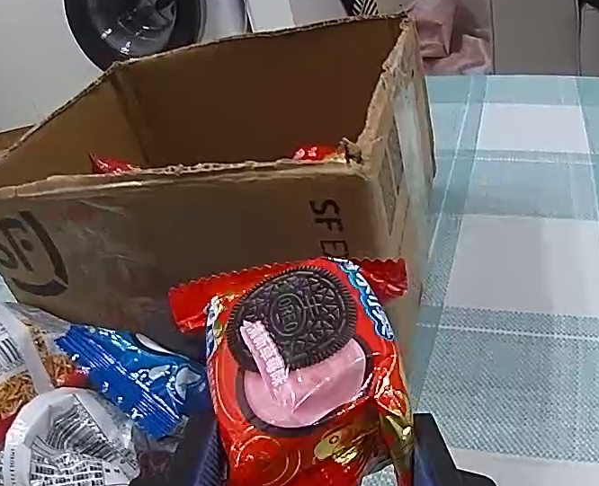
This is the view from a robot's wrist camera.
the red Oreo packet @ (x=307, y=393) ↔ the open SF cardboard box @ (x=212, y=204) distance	85 millimeters
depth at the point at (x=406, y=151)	211 millimeters
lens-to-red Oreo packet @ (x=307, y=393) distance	107 millimeters
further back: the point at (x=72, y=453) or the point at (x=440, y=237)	The point at (x=440, y=237)
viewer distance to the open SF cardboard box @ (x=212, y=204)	174 millimeters
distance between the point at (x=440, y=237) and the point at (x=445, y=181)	56 millimeters
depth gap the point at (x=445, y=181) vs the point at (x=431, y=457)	233 millimeters
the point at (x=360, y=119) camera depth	309 millimeters
